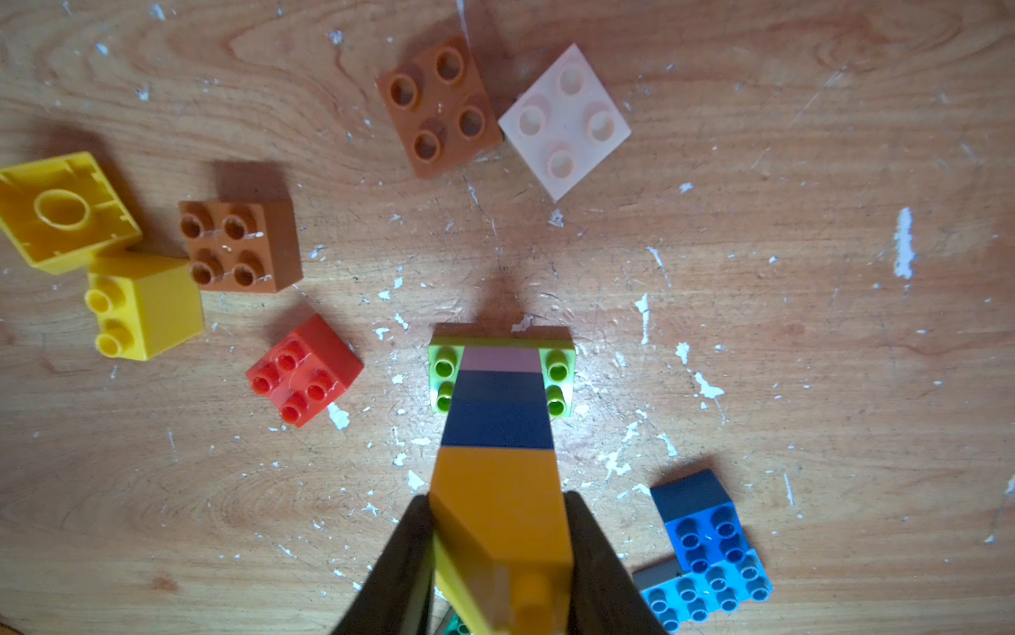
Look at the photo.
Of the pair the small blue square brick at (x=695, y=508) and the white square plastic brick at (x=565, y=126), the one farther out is the small blue square brick.
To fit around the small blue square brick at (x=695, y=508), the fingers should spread 3 centimeters.
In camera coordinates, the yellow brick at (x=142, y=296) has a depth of 14 centimeters.
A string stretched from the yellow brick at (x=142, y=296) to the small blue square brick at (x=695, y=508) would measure 25 centimeters.
